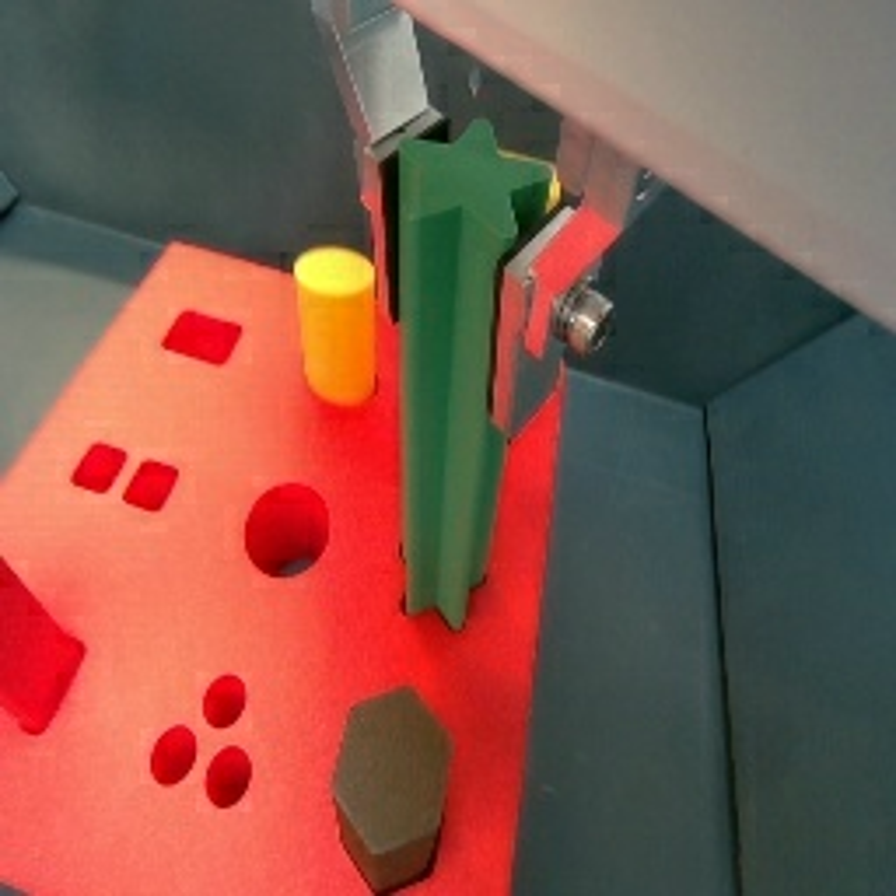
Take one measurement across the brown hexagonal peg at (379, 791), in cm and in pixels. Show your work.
True size ≈ 2.9 cm
Opposite edges: (334, 791), (446, 791)
Size in the image = 446 - 334 = 112 px
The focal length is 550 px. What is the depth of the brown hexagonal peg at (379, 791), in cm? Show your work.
Distance from the camera = focal length × true size / size in the image = 550 × 2.9 / 112 = 14.2 cm
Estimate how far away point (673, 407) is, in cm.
35.7
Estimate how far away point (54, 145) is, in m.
0.369
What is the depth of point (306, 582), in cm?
22.2
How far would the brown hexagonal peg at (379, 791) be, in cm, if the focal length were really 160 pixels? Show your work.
Distance from the camera = focal length × true size / size in the image = 160 × 2.9 / 112 = 4.1 cm
